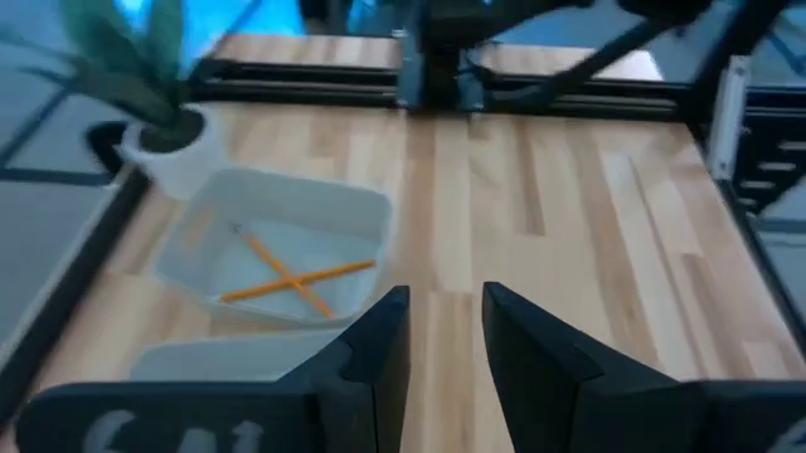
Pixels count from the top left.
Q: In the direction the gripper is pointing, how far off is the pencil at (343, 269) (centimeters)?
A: 29.8 centimeters
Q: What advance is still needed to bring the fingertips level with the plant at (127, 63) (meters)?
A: 0.304 meters
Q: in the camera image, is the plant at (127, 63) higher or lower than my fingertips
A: Higher
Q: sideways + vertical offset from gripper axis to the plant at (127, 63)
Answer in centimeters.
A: 26.8 centimeters to the left and 7.3 centimeters up
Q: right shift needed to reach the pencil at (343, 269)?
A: No
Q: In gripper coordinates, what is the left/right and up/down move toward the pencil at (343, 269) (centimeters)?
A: 7.9 centimeters to the left and 13.2 centimeters down
